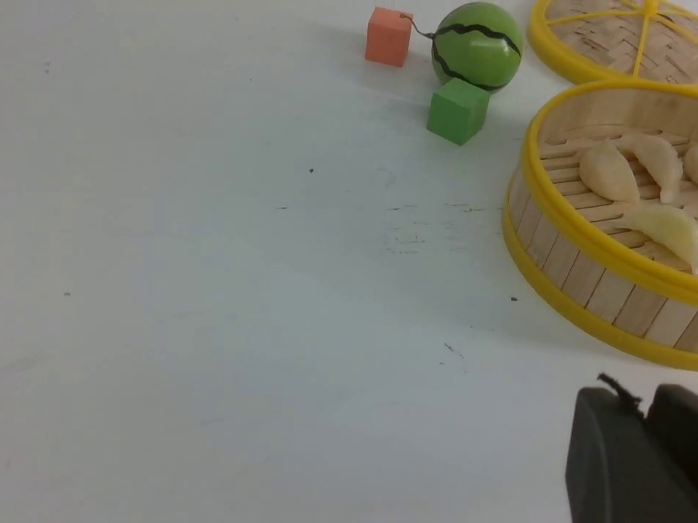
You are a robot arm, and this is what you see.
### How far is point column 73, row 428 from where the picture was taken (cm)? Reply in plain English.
The camera sees point column 73, row 428 at a depth of 32.8 cm.

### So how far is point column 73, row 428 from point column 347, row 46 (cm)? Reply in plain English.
The segment joining point column 73, row 428 and point column 347, row 46 has a length of 43.4 cm.

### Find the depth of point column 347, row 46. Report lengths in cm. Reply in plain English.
From the viewpoint of this photo, point column 347, row 46 is 62.7 cm away.

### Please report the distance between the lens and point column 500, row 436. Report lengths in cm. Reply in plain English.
The depth at point column 500, row 436 is 34.2 cm.

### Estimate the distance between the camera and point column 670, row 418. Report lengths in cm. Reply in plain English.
From the viewpoint of this photo, point column 670, row 418 is 10.1 cm away.

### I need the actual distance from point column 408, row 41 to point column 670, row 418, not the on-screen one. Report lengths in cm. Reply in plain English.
As the crow flies, point column 408, row 41 to point column 670, row 418 is 59.2 cm.

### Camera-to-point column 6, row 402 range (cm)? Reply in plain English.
From the viewpoint of this photo, point column 6, row 402 is 33.6 cm away.

